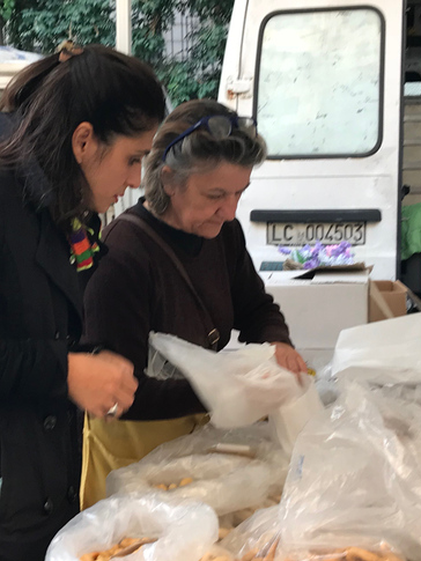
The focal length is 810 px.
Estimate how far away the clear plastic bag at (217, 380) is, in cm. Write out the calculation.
Edges: (150, 334), (303, 392)
True size ≈ 33.7 cm
Apparent size = √((303 − 150)² + (392 − 334)²) = 164 px
Distance = focal length × true size / apparent size = 810 × 33.7 / 164 = 166.4 cm
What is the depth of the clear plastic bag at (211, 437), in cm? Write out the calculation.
Edges: (142, 458), (289, 462)
True size ≈ 30.4 cm
Apparent size = √((289 − 142)² + (462 − 458)²) = 147 px
Distance = focal length × true size / apparent size = 810 × 30.4 / 147 = 167.5 cm
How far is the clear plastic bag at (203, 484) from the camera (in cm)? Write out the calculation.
Edges: (123, 468), (279, 494)
True size ≈ 30.1 cm
Apparent size = √((279 − 123)² + (494 − 468)²) = 158 px
Distance = focal length × true size / apparent size = 810 × 30.1 / 158 = 154.3 cm
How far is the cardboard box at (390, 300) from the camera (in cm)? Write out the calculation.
Edges: (370, 279), (370, 322)
True size ≈ 16.0 cm
Apparent size = 322 − 279 = 43 px
Distance = focal length × true size / apparent size = 810 × 16.0 / 43 = 301.4 cm
